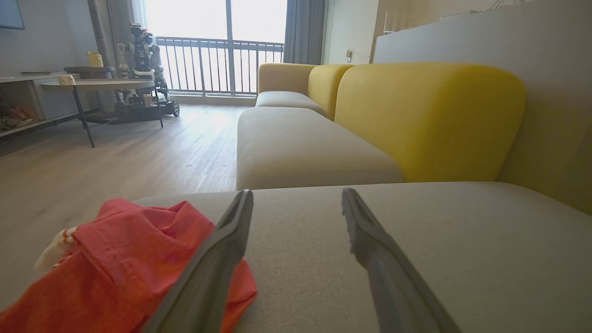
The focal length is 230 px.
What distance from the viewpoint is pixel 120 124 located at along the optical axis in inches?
91.87

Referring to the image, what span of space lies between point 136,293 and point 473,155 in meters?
0.931

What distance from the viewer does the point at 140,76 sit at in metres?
2.416

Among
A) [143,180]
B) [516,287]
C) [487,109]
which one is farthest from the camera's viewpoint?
[143,180]

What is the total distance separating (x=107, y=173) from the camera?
1.339 metres

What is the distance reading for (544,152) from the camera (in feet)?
2.144

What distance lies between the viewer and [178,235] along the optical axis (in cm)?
24.1

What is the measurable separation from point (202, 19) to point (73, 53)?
1.761 metres

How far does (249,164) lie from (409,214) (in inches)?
19.56

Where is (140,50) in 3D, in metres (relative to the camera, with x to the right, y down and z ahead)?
(-1.665, -1.337, 2.341)

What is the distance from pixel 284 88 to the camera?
2.835m

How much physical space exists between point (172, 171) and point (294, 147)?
98.1 cm

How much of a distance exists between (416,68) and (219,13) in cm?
361.4

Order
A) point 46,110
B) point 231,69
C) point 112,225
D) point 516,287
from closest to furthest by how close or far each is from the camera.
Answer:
1. point 112,225
2. point 516,287
3. point 46,110
4. point 231,69

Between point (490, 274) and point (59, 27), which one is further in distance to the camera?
point (59, 27)

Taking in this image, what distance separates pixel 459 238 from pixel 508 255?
7.1 cm

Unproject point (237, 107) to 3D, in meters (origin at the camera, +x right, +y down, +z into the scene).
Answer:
(-0.930, -1.067, 3.549)

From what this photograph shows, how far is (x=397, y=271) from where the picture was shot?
0.064 m

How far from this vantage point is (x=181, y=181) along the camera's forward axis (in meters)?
1.302

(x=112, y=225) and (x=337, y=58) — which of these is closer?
(x=112, y=225)

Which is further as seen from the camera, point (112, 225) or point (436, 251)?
point (436, 251)

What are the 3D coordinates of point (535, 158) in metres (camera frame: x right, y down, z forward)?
(0.755, -0.054, 0.679)

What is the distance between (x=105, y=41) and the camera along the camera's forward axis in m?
2.626
